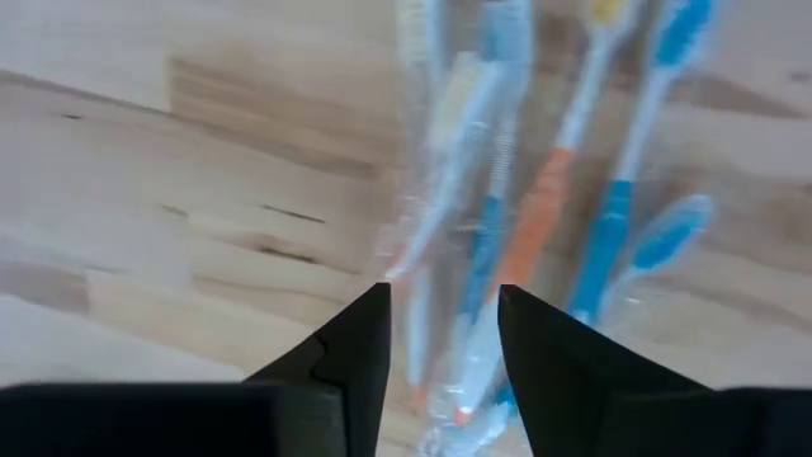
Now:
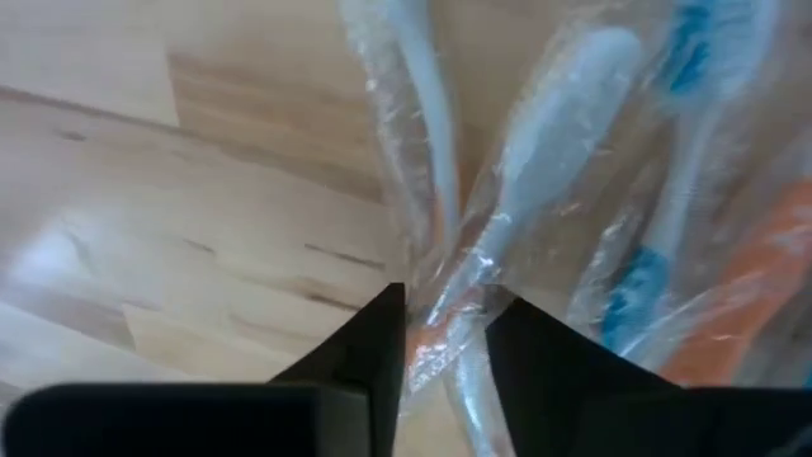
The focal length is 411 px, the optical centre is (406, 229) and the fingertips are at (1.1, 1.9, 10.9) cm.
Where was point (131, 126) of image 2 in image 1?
[127, 110]
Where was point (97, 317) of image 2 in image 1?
[56, 286]
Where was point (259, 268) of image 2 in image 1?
[222, 227]
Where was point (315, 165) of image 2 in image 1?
[276, 143]
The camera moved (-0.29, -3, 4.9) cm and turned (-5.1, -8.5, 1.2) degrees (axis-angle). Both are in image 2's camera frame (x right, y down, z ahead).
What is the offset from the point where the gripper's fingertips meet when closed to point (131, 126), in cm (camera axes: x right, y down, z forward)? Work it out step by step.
Same point in image 1: (127, 110)
Lens distortion: small
Without the rotation = (127, 110) rotated by (5.1, 8.5, -1.2) degrees = (200, 86)
Disparity in x = 200 - 131 = 69 px
Pixels from centre = 200 - 406 = -206 px
Depth = (focal length * move right - pixels from centre * move ahead) / disparity = (411 * (-0.29) - (-206) * 4.9) / 69 = (-119.19 - (-1009.4)) / 69 = 890.21 / 69 = 12.9 cm
Right of the camera = (x - centre x) * depth / focal length = (131 - 406) * 12.9 / 411 = -8.6 cm
Down from the camera = (y - centre y) * depth / focal length = (126 - 229) * 12.9 / 411 = -3.2 cm
Offset = (right, down, depth) - fingertips = (-8.6, -3.2, 12.9) - (1.1, 1.9, 10.9) = (-9.7, -5.1, 2.0) cm
Between the fingers? no
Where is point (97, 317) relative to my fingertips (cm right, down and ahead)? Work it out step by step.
Same point in image 1: (56, 286)
Lens distortion: small
Without the rotation = (56, 286) rotated by (5.1, 8.5, -1.2) degrees = (153, 251)
Disparity in y = 251 - 317 = -66 px
Pixels from centre = 251 - 229 = 22 px
Depth = (focal length * move down - pixels from centre * move ahead) / disparity = (411 * (-3) - 22 * 4.9) / (-66) = (-1233 - 107.8) / (-66) = -1340.8 / (-66) = 20.3 cm
Right of the camera ~ -15.5 cm
Down from the camera ~ 4.4 cm
Offset = (right, down, depth) - fingertips = (-15.5, 4.4, 20.3) - (1.1, 1.9, 10.9) = (-16.6, 2.5, 9.4) cm
Between the fingers? no
